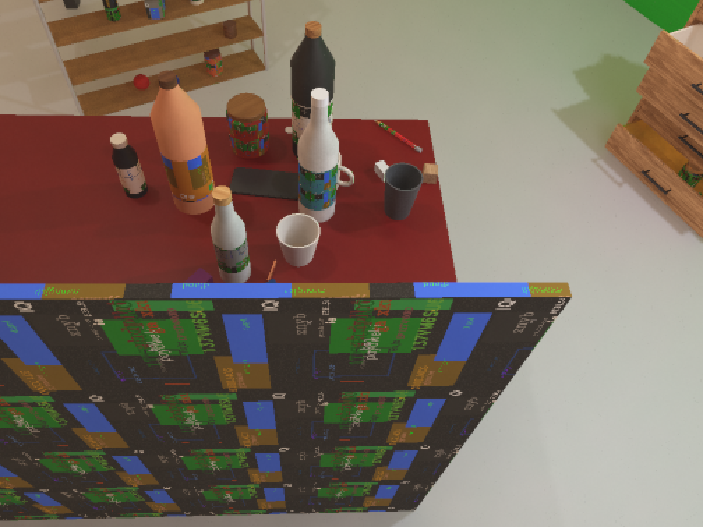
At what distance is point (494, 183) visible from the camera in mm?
2363

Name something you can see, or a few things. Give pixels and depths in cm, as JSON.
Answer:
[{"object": "bottle", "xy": [127, 166], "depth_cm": 112.6}, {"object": "cup", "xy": [297, 236], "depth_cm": 114.7}]

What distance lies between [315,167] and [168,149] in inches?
10.65

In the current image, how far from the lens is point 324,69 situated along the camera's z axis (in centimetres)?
110.4

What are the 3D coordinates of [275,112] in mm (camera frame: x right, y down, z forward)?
(-334, -664, 2521)

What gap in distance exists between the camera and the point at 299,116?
119.5 centimetres

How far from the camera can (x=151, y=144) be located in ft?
4.246

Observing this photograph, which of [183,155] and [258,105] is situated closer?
[183,155]

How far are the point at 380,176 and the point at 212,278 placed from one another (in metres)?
0.438

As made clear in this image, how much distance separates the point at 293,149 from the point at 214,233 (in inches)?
15.29

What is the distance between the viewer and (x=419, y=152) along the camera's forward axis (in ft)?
4.366

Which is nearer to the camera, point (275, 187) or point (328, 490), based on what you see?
point (275, 187)

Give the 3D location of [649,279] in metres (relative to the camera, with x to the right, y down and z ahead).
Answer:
(1.085, 0.058, 2.140)

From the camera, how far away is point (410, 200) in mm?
1157

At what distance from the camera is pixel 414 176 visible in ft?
3.846

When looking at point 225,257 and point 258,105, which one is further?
point 258,105

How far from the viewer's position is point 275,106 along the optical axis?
2542 millimetres

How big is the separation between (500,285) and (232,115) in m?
0.746
